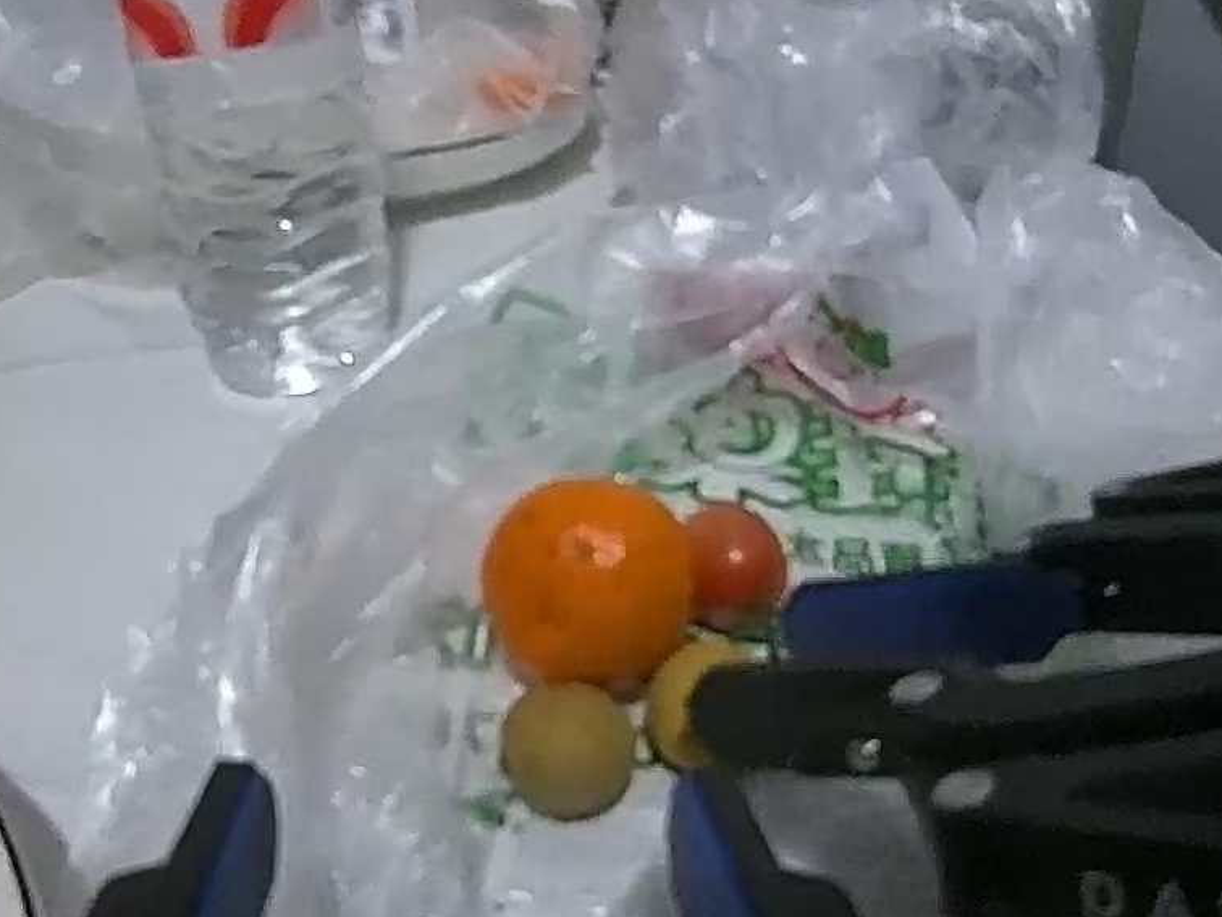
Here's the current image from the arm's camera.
Of the orange located at (582, 574) and the small brown-yellow fruit located at (564, 743), which object has the smaller physical size?
[a] the orange
[b] the small brown-yellow fruit

b

Tell me whether the small brown-yellow fruit located at (564, 743) needs to go down or up in the image to reach the orange located at (582, 574).
[a] up
[b] down

a

